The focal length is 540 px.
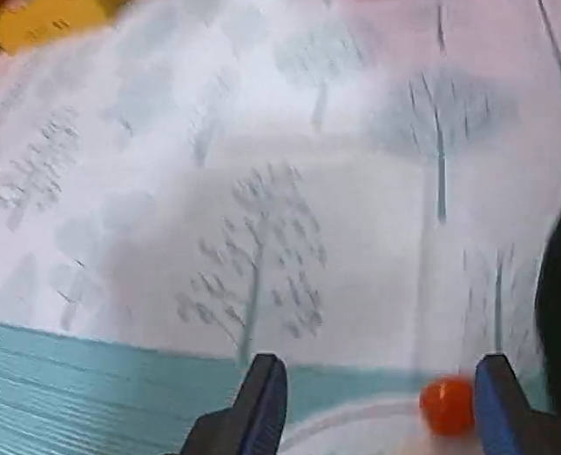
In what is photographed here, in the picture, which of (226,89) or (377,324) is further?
(226,89)

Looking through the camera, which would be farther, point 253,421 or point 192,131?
point 192,131

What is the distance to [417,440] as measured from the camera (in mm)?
213

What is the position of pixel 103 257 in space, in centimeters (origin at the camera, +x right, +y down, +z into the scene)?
(-11.5, 1.9, 32.9)

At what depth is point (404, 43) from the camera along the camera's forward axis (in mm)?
362

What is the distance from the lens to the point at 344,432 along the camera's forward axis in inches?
8.85

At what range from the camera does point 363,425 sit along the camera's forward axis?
0.224 metres

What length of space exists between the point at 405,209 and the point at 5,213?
0.311 meters

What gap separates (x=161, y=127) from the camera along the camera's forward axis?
1.262 feet

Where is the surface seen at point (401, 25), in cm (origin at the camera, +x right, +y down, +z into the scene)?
(8.7, -15.4, 37.5)

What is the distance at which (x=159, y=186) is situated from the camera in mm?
348

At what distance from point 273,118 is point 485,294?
18.5 centimetres

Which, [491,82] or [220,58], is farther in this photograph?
[220,58]

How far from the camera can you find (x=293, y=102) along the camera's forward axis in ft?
1.171

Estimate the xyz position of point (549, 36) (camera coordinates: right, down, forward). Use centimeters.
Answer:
(18.7, -13.9, 32.8)

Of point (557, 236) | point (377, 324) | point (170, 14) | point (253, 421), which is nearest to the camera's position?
point (253, 421)

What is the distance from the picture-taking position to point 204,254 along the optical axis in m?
0.306

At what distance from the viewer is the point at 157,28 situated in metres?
0.477

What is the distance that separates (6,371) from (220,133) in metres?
0.215

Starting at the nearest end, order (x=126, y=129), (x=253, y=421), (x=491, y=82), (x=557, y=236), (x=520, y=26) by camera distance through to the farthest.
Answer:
(x=253, y=421) → (x=557, y=236) → (x=491, y=82) → (x=520, y=26) → (x=126, y=129)

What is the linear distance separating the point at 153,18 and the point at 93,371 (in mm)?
354

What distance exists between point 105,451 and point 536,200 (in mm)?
266

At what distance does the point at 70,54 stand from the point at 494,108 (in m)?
0.423
